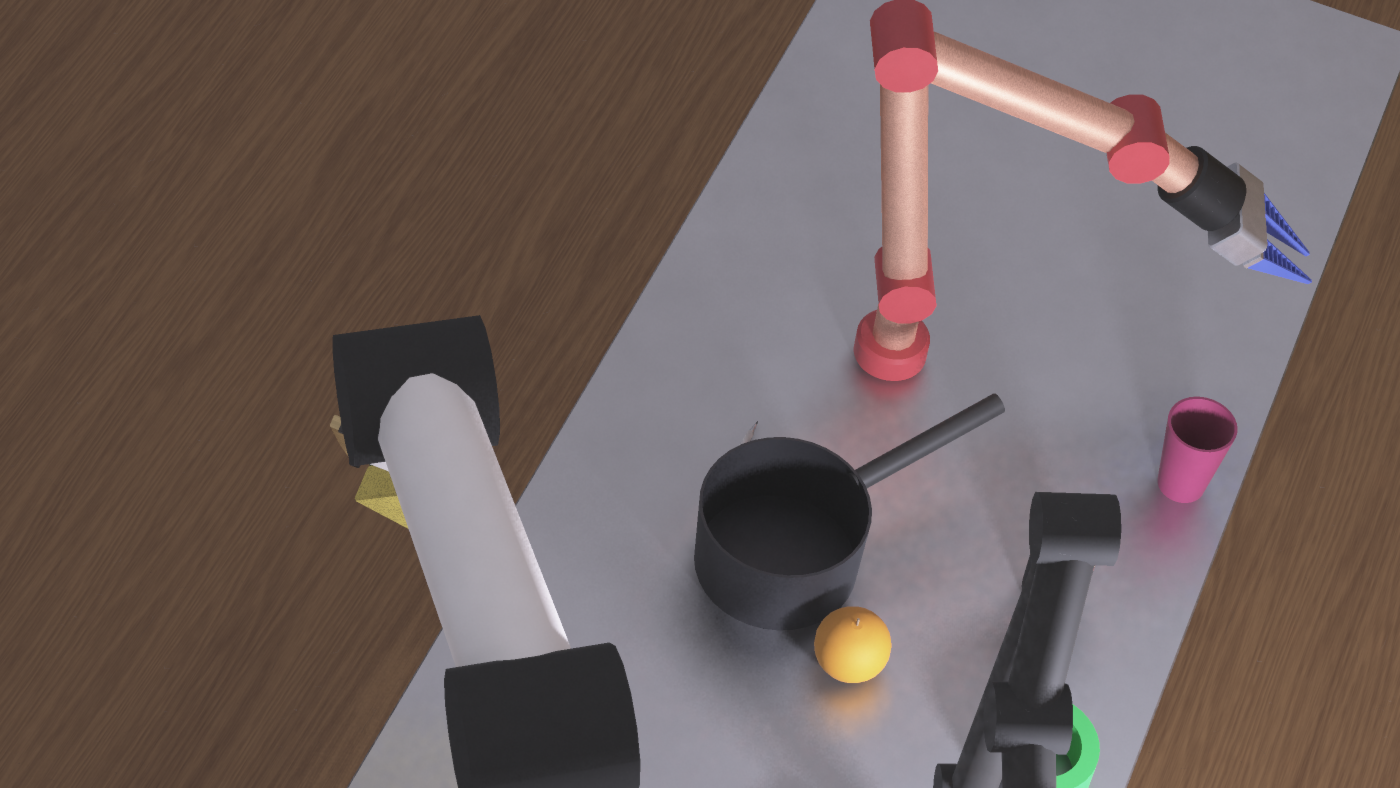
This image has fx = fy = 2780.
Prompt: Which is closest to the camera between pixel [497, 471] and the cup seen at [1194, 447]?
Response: Between pixel [497, 471] and the cup seen at [1194, 447], the one more in the foreground is pixel [497, 471].

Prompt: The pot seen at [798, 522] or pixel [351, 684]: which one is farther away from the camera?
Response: For the pot seen at [798, 522] versus pixel [351, 684], the deeper object is pixel [351, 684].

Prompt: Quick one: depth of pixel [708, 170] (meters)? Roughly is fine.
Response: The distance from the camera to pixel [708, 170] is 4.3 m.

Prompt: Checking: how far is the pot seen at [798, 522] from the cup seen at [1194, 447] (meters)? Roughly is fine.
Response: Taking depth into account, the pot seen at [798, 522] and the cup seen at [1194, 447] are 0.4 m apart.

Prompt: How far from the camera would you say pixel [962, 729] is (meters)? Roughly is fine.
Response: The range from the camera to pixel [962, 729] is 2.7 m.

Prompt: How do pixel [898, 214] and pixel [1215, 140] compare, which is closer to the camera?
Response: Weighing pixel [898, 214] against pixel [1215, 140] for camera distance, the nearer is pixel [898, 214].

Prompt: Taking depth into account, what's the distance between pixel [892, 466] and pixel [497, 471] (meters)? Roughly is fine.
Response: Going straight from pixel [892, 466] to pixel [497, 471] covers 0.8 m.

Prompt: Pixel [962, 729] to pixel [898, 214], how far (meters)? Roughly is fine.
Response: The vector from pixel [962, 729] to pixel [898, 214] has a length of 0.5 m.

